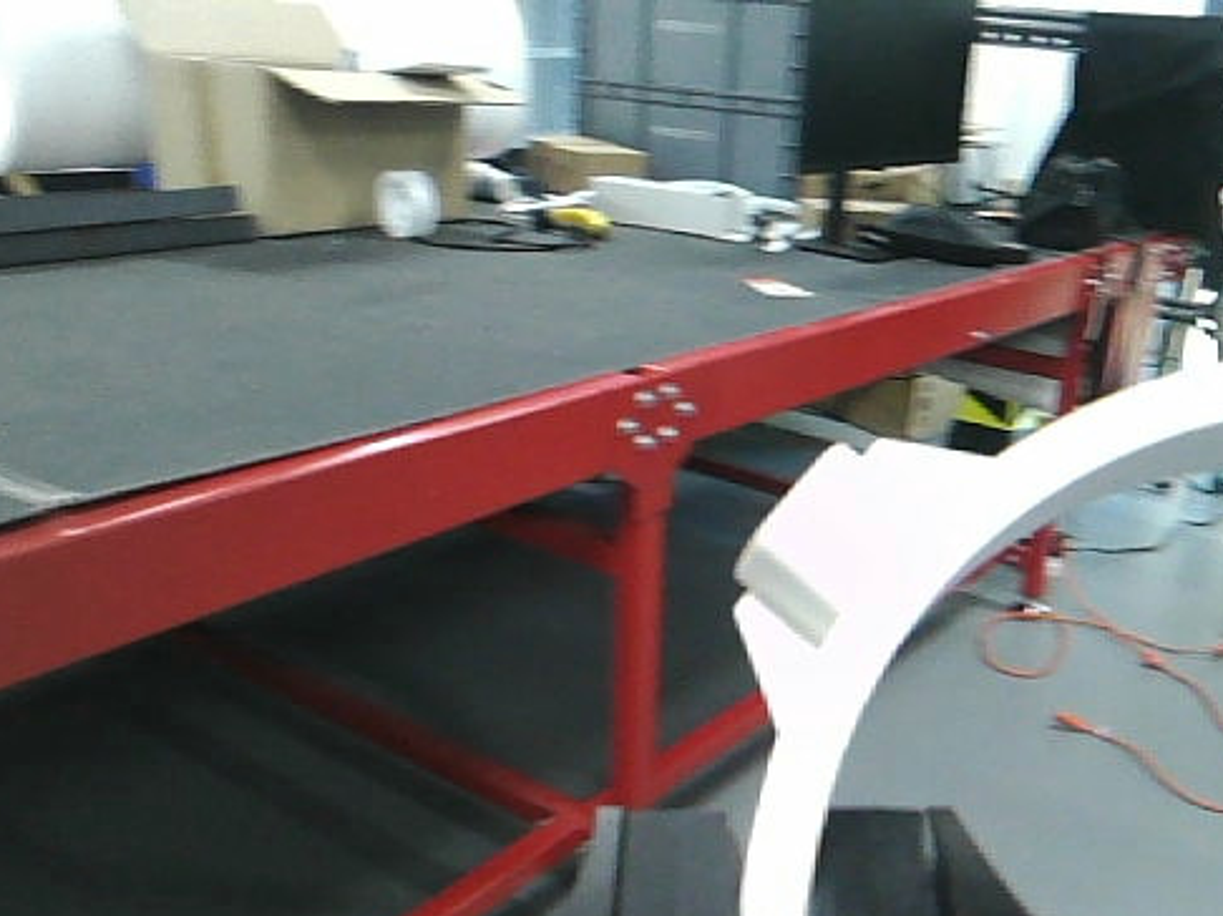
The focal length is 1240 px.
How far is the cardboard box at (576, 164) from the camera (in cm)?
263.5
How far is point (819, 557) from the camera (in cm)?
13.7
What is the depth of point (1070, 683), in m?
2.463
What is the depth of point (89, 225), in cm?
177.1
